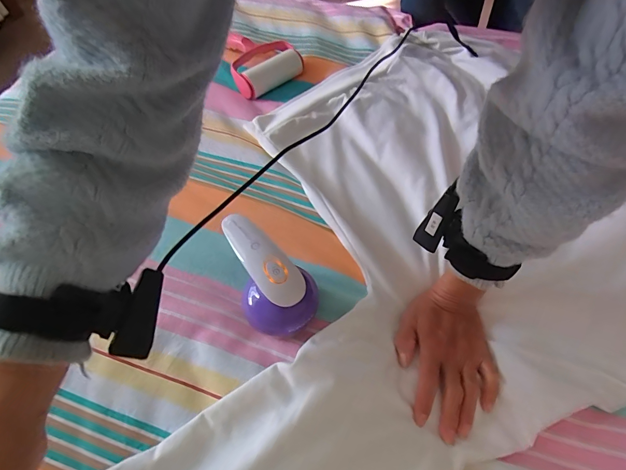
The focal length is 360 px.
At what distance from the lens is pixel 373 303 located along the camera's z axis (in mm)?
406

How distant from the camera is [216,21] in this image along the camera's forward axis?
251 millimetres

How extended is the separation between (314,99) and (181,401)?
0.449 meters

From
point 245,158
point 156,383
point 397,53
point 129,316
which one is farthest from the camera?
point 397,53

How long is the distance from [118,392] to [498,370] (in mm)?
382

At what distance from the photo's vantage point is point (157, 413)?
0.342m

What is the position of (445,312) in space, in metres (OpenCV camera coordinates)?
(0.146, 0.085, 0.389)

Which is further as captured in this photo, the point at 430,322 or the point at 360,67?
the point at 360,67

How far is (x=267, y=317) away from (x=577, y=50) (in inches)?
12.85

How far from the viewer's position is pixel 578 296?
0.384 m

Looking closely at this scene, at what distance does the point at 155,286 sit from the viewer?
29.6cm

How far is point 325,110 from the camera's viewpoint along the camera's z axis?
55.0 cm

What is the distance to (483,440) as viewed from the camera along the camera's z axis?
334mm

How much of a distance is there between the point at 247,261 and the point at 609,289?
15.45 inches

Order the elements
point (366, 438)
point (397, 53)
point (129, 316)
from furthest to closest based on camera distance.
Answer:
point (397, 53) → point (366, 438) → point (129, 316)

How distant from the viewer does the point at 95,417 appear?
13.31 inches

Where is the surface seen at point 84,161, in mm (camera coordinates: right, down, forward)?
(-148, -48, 237)

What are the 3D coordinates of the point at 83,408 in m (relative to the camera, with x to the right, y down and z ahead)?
(-0.214, 0.161, 0.338)

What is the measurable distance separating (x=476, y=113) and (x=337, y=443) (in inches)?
18.76

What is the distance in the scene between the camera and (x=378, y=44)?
642 mm

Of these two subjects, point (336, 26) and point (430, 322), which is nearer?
point (430, 322)

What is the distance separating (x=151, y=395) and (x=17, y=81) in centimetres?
62.4
